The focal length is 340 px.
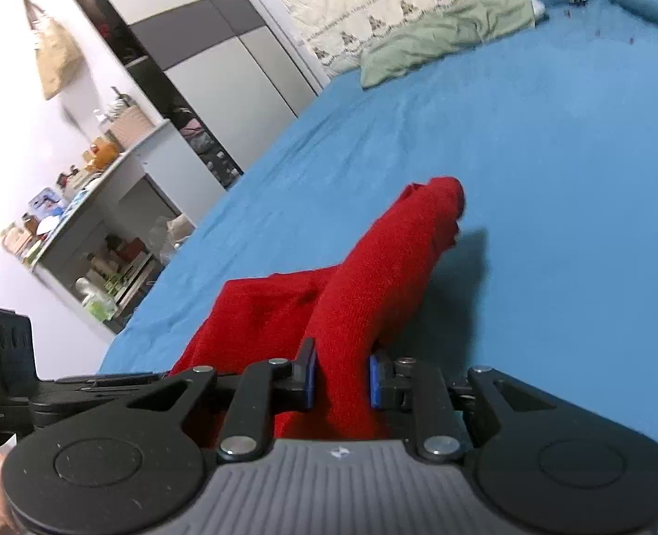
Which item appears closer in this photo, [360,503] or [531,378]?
[360,503]

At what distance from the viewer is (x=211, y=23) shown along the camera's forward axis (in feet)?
3.669

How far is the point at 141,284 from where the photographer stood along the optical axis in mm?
1130

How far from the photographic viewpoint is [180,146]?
974 millimetres

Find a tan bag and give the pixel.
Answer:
(56, 57)

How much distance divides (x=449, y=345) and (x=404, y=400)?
0.118m

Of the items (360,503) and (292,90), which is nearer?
(360,503)

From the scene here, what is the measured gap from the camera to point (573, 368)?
13.5 cm

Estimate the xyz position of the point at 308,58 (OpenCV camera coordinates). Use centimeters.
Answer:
(-10.7, -101.4, 144.9)

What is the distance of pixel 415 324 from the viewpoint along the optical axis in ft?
0.733

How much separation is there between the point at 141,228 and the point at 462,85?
1.156 m

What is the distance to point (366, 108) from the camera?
79.1 cm

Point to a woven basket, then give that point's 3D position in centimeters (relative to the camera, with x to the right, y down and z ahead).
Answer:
(133, 119), at (-62.5, -47.2, 89.7)

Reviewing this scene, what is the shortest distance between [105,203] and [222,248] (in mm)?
855

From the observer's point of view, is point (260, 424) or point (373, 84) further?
point (373, 84)

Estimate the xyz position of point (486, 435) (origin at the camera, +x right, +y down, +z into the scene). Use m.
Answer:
(0.035, 0.037, 0.065)

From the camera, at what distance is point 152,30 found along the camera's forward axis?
92.8cm

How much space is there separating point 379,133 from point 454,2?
0.821 m

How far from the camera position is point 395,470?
5.1 cm
